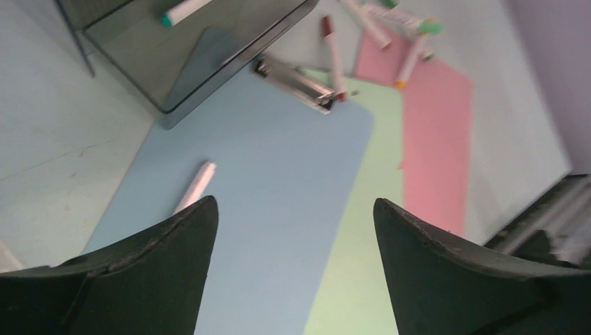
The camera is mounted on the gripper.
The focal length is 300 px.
To bring the tool in line with the blue clipboard at [279, 181], nudge it left.
Measured along the approach axis, the fingertips are short of the blue clipboard at [279, 181] by 11.1 centimetres.
